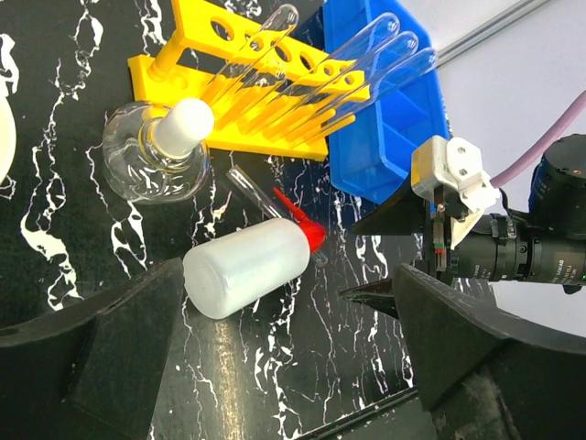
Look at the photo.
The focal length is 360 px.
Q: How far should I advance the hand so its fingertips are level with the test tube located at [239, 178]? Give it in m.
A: 0.19 meters.
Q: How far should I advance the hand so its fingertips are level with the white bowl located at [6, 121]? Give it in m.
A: 0.08 meters.
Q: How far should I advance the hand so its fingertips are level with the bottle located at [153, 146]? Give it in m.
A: 0.11 meters.
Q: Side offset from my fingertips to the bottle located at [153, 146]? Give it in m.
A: Left: 0.09 meters.
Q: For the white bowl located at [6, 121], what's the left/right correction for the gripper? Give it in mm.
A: Left: 148 millimeters.
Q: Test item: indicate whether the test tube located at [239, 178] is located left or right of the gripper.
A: Left.
